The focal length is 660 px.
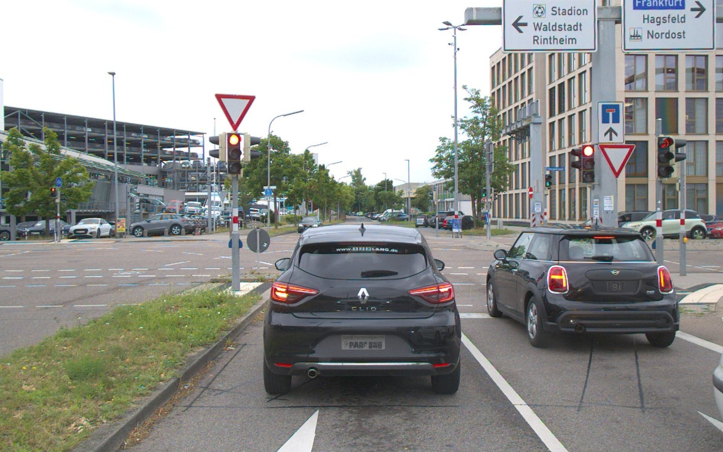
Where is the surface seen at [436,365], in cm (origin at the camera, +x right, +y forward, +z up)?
(60, 527, -106)

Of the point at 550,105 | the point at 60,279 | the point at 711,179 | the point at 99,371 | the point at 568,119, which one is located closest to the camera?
the point at 99,371

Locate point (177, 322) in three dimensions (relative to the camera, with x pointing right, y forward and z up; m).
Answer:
(-2.33, 8.42, -1.16)

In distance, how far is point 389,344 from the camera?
528 centimetres

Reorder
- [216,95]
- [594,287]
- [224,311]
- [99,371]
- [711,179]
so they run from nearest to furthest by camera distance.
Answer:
[99,371]
[594,287]
[224,311]
[216,95]
[711,179]

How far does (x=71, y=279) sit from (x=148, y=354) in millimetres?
11851

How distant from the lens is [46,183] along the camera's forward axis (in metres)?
43.0

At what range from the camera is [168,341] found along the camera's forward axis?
754cm

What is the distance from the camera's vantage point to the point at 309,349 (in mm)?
5318

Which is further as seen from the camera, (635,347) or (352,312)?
(635,347)

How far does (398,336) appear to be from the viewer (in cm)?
535

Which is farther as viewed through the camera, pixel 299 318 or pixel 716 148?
pixel 716 148

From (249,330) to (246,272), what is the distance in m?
10.1

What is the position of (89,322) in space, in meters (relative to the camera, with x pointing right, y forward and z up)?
(-3.54, 8.68, -1.20)

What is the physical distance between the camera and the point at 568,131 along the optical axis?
67026 millimetres

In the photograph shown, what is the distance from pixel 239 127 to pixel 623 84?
4997 cm

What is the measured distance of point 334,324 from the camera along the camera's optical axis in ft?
17.3

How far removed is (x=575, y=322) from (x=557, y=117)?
65817mm

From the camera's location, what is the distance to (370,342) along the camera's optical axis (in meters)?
5.29

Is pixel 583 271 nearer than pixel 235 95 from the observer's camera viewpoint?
Yes

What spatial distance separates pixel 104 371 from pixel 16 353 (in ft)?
7.97

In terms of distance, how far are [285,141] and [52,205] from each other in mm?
19859

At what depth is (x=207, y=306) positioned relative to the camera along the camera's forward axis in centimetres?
1054
